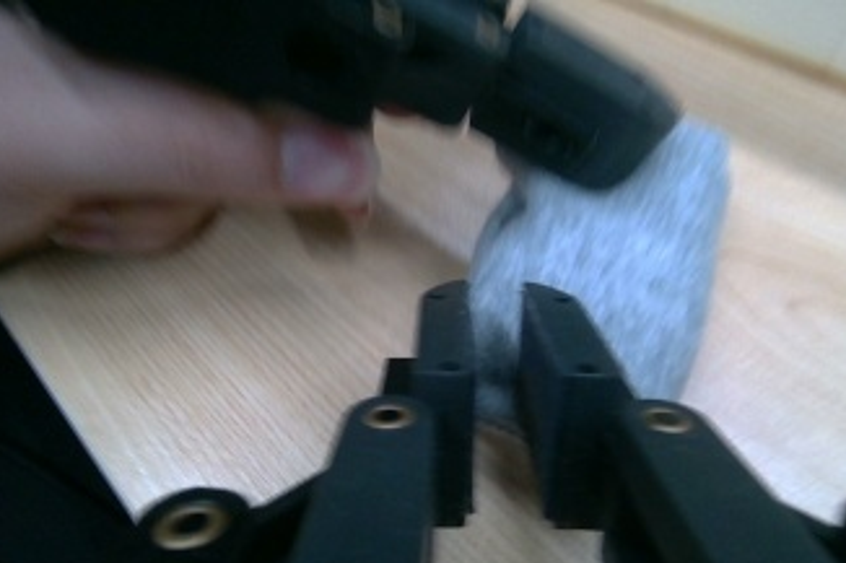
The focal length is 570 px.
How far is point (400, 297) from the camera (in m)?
0.14
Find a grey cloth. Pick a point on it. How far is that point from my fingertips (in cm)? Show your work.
Where the fingertips would meet: at (492, 343), depth: about 11.2 cm
Grey cloth: at (618, 245), depth: about 9.9 cm
Forward = object depth - fingertip depth = 9.9 - 11.2 = -1.3 cm
Right of the fingertips: about 2.1 cm
Down from the fingertips: about -1.8 cm
Distance = sqrt(forward^2 + right^2 + down^2) = sqrt((-1.3)^2 + 2.1^2 + (-1.8)^2) = 3.1 cm
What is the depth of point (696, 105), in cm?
17.5
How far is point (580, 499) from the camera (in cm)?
7.7
